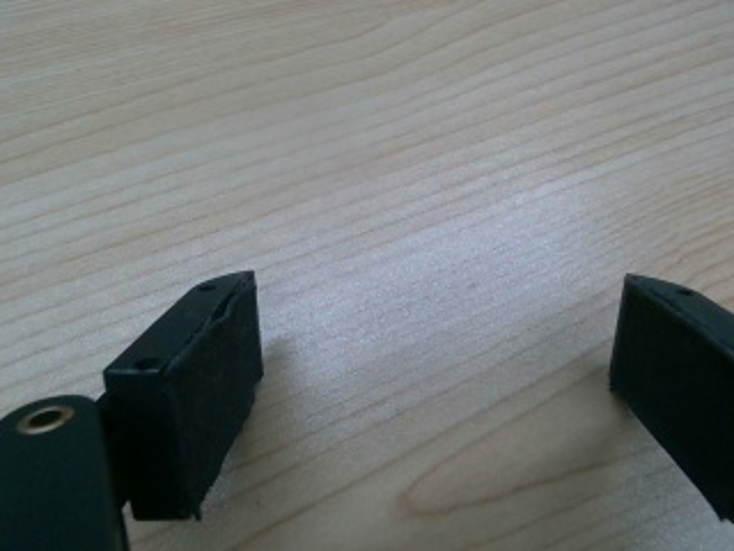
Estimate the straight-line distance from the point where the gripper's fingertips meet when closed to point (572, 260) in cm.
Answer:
3.6

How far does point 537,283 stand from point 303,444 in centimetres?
6.2

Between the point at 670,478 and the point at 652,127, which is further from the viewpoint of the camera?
the point at 652,127

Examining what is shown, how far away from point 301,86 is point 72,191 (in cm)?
6.7

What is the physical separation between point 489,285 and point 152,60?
121 millimetres

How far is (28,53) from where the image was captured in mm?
156

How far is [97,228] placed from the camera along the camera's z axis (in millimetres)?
124

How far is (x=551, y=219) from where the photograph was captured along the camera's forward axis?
12.1cm

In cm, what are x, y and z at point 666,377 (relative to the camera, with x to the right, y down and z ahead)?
(4.6, 1.6, 7.5)

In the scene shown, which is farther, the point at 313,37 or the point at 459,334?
the point at 313,37

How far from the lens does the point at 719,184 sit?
0.124 metres

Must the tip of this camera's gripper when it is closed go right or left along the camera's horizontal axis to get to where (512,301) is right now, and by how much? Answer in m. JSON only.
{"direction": "right", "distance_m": 0.018}

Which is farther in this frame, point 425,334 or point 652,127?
point 652,127

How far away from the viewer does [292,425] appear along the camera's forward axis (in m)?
0.100

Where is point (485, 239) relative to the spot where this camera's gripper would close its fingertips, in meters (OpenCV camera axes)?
(0.014, -0.016, 0.005)

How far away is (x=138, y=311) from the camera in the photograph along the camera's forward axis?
4.45 inches

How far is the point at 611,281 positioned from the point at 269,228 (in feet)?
0.267

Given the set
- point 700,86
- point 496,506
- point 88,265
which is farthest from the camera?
point 700,86

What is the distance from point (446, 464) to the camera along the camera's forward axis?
9.5 cm

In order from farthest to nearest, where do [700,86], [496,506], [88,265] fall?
[700,86] > [88,265] > [496,506]

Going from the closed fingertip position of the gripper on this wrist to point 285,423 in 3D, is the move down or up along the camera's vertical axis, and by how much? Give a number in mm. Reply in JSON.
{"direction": "down", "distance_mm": 22}

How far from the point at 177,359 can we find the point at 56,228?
0.083 m

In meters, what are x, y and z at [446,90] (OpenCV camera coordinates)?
(0.023, -0.053, 0.143)

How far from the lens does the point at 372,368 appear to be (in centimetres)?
10.5

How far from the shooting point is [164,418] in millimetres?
63

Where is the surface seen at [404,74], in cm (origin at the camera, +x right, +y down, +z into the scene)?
(1.1, -5.9, 14.6)
